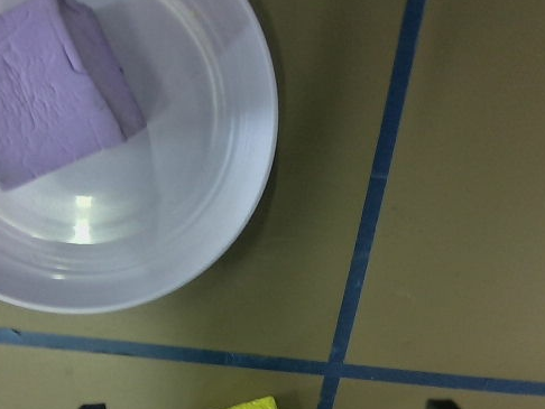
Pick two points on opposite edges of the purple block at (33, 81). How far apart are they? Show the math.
True size ≈ 6.1 cm
Edge pixels: (1, 12), (72, 162)
Size in the image = √((72 - 1)² + (162 - 12)²) = 166 px
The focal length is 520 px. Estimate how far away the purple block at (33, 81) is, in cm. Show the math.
Distance from the camera = focal length · true size / size in the image = 520 · 6.1 / 166 = 19.1 cm
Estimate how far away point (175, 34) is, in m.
0.253
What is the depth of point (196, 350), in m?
0.310
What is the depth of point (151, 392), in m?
0.317
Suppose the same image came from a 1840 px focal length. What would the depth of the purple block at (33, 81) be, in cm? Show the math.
Distance from the camera = focal length · true size / size in the image = 1840 · 6.1 / 166 = 67.6 cm
